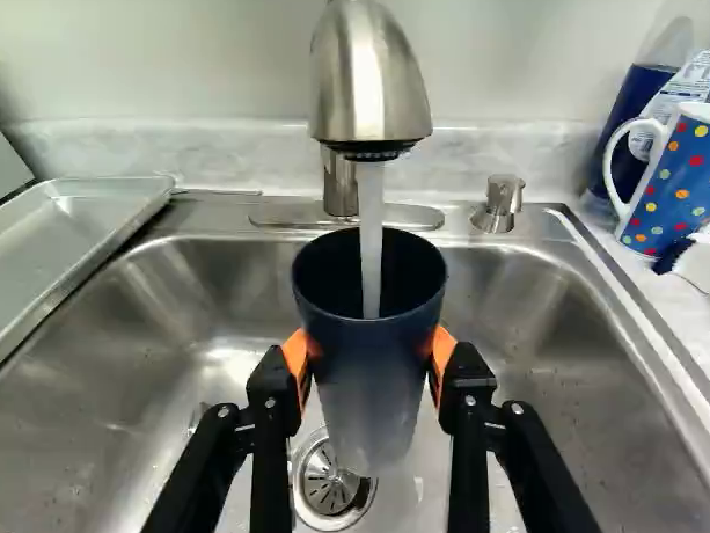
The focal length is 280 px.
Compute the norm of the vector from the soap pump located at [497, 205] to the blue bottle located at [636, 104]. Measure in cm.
~16.6 centimetres
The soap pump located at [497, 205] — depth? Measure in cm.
~33.3 centimetres
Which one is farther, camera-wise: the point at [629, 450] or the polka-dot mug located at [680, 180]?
The polka-dot mug located at [680, 180]
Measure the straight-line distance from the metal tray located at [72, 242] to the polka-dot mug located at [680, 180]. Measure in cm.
~69.2 centimetres
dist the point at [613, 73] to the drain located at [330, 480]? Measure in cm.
~62.5 centimetres
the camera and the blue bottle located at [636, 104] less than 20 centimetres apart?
No
